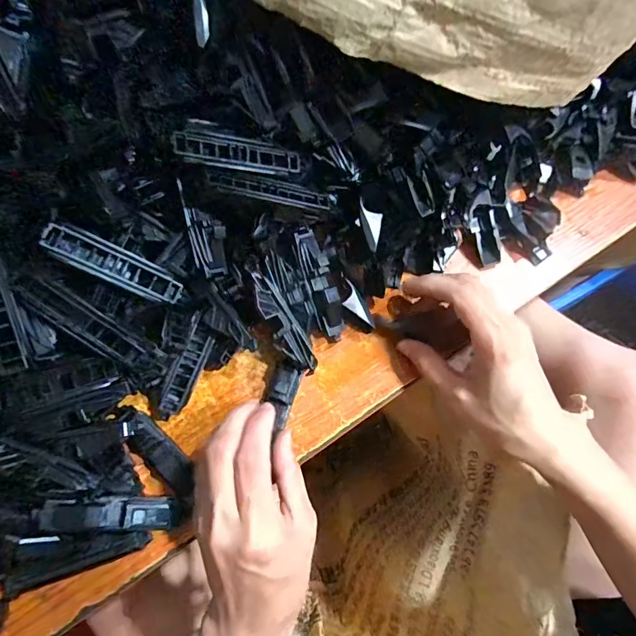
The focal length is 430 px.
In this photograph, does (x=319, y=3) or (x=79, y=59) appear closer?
(x=319, y=3)

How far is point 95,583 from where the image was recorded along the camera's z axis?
26.5cm

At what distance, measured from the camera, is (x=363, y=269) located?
311 mm

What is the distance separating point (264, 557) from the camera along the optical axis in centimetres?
21.9

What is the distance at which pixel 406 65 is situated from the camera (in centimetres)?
23.3

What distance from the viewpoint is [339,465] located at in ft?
2.235

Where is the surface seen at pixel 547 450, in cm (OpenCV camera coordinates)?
(13.8, 7.9, 25.8)

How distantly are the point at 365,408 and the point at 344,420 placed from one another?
0.056 feet

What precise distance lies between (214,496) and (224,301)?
118mm

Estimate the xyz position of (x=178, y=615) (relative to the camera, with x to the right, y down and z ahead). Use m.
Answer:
(-0.113, 0.240, 0.347)

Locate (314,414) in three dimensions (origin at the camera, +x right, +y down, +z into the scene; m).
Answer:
(-0.002, 0.066, 0.296)

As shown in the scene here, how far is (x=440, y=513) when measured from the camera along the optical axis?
400 millimetres

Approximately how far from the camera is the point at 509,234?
1.116 feet

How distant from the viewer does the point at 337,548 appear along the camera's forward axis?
565 millimetres

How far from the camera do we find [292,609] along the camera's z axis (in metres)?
0.241

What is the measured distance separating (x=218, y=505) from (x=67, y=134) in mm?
219

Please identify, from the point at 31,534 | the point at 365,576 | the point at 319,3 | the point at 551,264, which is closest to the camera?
the point at 319,3

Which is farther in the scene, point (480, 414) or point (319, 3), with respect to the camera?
point (480, 414)

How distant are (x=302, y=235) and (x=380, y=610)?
1.282 feet

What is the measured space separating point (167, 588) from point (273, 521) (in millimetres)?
191

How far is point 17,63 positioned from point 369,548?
0.504m

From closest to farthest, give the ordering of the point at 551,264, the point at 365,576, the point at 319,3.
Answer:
1. the point at 319,3
2. the point at 551,264
3. the point at 365,576

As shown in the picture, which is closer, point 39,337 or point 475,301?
point 39,337
